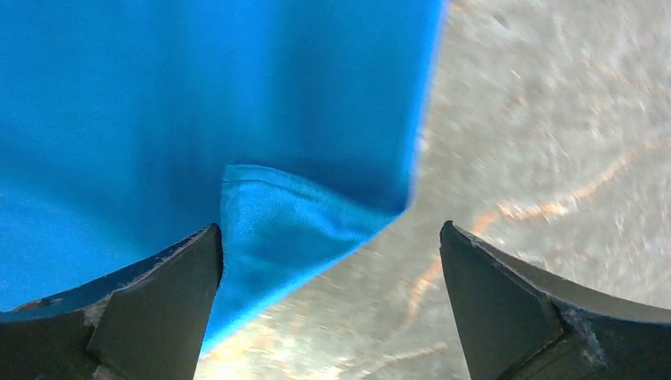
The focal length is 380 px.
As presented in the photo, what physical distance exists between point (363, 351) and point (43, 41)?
0.633 ft

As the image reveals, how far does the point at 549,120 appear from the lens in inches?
8.60

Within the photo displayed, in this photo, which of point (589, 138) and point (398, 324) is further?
point (589, 138)

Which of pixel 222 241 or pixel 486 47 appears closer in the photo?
pixel 222 241

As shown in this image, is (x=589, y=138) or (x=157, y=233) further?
(x=589, y=138)

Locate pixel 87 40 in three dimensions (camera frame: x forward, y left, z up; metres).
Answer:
(0.130, 0.085, 0.051)

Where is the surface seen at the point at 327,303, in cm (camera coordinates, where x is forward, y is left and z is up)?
(19.0, 0.4, -5.6)

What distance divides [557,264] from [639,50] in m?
0.141

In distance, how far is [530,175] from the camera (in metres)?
0.222

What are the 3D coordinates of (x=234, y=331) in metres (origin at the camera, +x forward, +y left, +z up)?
(0.175, 0.046, -0.065)

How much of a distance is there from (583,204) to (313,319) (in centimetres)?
18.8

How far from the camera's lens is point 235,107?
0.153 m

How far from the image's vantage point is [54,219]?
0.139 m

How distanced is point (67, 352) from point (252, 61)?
0.389ft

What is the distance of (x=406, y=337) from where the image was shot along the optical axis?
215 mm

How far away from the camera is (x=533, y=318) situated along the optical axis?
0.081 meters

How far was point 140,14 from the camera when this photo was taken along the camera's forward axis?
0.441 ft

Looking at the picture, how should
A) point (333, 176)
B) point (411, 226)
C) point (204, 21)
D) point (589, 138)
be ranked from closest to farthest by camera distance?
point (204, 21), point (333, 176), point (411, 226), point (589, 138)

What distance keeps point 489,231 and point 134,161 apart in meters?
0.184

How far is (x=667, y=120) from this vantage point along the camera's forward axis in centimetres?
25.9

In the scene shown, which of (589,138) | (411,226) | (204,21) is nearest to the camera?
(204,21)

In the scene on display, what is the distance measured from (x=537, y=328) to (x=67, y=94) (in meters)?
0.157

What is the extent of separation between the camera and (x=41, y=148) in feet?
0.434
